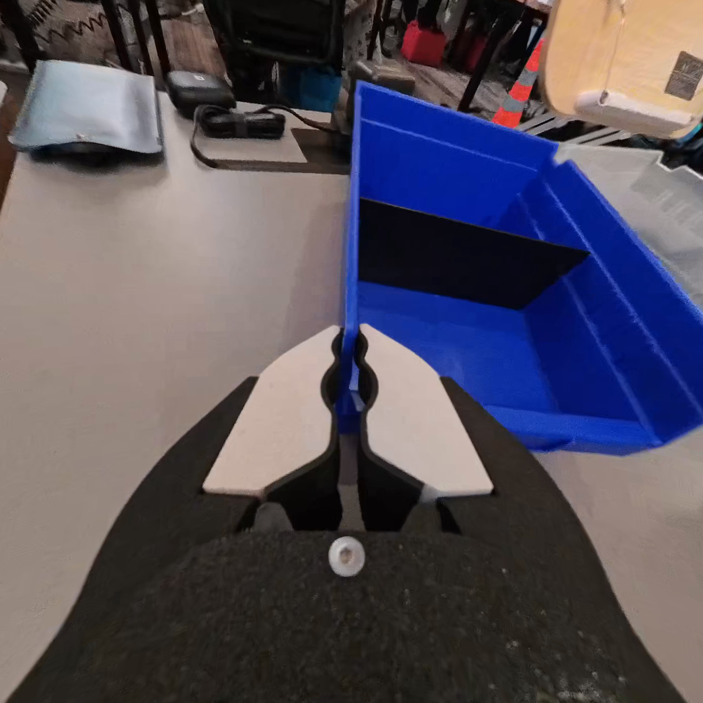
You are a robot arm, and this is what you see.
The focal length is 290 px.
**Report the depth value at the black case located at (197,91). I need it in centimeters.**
Maybe 33.9 cm.

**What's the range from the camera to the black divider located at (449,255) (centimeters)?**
Approximately 24.0 cm.

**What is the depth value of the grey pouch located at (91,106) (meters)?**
The grey pouch located at (91,106) sits about 0.294 m away.

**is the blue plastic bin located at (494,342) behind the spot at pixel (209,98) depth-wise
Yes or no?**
No.

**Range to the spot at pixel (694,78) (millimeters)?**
389 mm.

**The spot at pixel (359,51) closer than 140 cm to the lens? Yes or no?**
No.

